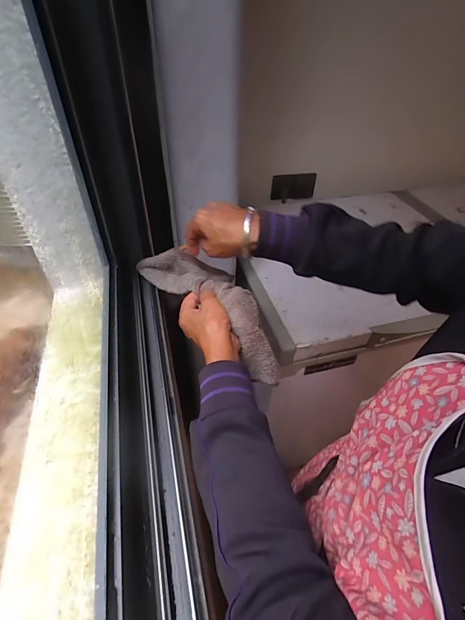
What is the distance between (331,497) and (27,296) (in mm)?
2494

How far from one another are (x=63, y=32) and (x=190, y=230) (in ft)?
0.842

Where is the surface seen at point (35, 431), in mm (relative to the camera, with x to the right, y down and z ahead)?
(-260, 161, 435)

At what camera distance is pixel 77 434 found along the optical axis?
16.14 inches

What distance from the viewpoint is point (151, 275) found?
0.560 m

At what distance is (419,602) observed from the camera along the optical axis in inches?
6.89

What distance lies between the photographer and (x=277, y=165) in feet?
3.758

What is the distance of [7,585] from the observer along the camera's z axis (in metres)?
0.319

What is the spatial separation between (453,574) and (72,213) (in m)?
0.583

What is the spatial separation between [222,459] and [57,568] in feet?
0.646

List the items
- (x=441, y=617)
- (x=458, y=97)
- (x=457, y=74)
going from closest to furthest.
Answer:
(x=441, y=617)
(x=457, y=74)
(x=458, y=97)

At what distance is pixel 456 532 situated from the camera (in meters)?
0.173

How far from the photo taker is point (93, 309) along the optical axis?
57.4 cm

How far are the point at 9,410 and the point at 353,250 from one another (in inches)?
79.57

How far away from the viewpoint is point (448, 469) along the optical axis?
20.8 cm

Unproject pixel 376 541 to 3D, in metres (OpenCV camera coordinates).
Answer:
(0.096, 0.154, 0.218)

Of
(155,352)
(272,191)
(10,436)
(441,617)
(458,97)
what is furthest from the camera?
(10,436)

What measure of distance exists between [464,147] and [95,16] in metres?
1.285

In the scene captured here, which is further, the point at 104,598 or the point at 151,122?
the point at 151,122

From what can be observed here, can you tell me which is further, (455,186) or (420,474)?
(455,186)

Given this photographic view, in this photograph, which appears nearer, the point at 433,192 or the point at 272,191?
the point at 272,191

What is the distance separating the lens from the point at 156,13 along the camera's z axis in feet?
1.531

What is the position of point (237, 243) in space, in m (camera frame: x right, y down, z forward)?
(0.006, -0.082, 0.404)
